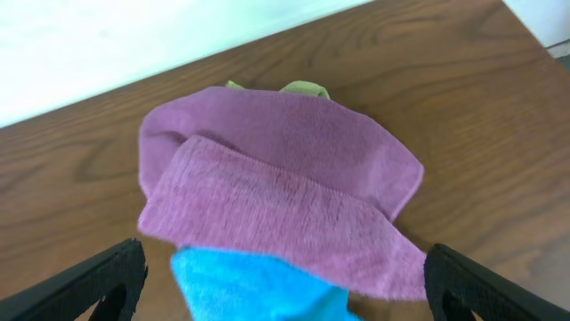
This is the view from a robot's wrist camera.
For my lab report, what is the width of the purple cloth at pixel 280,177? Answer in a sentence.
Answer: From the image, the width of the purple cloth at pixel 280,177 is estimated at 13.3 cm.
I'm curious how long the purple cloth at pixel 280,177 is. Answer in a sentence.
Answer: The overall length of the purple cloth at pixel 280,177 works out to 24.4 cm.
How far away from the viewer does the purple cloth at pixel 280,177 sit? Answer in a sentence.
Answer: The z-distance from the camera to the purple cloth at pixel 280,177 is 22.1 cm.
